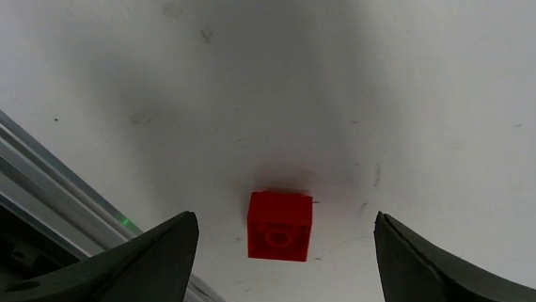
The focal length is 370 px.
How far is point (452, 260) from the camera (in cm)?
9.5
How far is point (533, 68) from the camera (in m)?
0.15
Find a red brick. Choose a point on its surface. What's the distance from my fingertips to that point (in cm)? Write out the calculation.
Where the fingertips would meet: pixel (285, 219), depth: about 14.9 cm
Red brick: pixel (279, 226), depth: about 18.4 cm
Ahead = object depth - fingertip depth = 18.4 - 14.9 = 3.5 cm
Right of the fingertips: about -0.4 cm
Down from the fingertips: about 0.7 cm
Total distance = sqrt(ahead^2 + right^2 + down^2) = sqrt(3.5^2 + (-0.4)^2 + 0.7^2) = 3.6 cm
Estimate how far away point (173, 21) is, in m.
0.14
